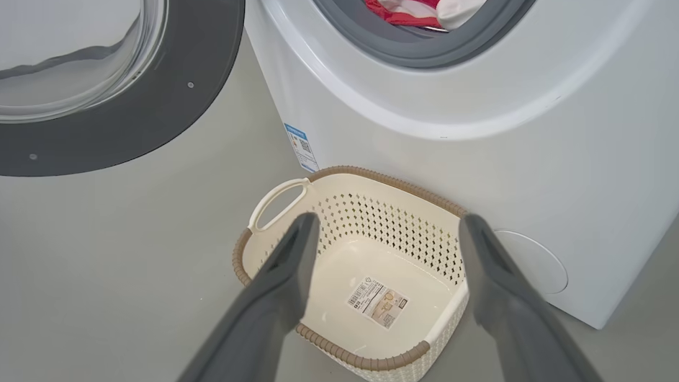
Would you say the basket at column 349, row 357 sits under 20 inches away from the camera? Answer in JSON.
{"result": true}
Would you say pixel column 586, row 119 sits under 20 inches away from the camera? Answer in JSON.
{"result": true}
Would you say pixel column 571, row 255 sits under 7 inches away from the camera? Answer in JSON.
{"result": false}
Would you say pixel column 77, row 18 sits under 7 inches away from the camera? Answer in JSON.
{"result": false}
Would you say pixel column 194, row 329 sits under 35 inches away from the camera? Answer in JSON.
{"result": true}
